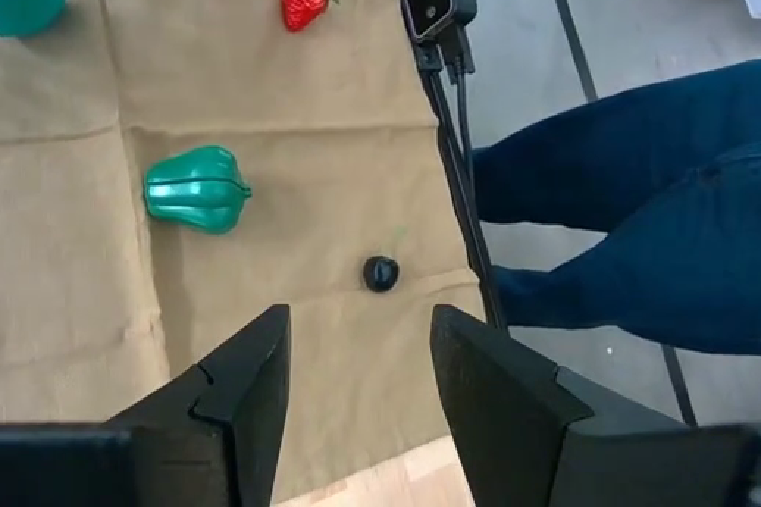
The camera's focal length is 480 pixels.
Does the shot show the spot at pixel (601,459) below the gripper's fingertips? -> yes
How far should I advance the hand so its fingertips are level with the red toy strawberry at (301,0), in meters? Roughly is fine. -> approx. 0.27 m
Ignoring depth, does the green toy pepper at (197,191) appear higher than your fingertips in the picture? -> yes
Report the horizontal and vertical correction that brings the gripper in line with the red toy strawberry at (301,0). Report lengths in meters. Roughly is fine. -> 0.03 m to the left / 0.10 m up
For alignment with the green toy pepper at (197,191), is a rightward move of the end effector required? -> no
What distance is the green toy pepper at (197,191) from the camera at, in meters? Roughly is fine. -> approx. 0.26 m
